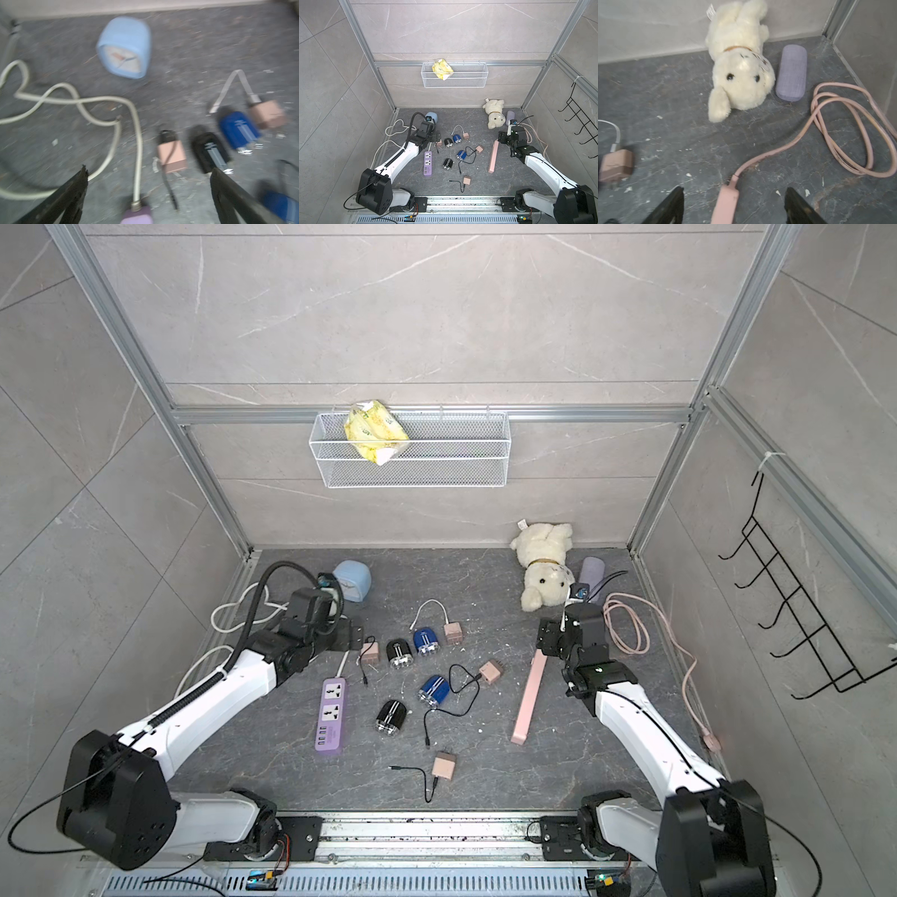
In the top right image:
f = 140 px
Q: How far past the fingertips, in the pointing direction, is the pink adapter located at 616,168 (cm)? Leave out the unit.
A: 12
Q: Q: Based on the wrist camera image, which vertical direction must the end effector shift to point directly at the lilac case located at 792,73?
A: up
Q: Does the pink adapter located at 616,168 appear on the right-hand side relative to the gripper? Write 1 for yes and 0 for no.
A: 0
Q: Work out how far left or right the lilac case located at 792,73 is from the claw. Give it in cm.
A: 12 right
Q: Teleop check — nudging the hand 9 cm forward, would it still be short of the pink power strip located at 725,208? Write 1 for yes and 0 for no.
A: 0
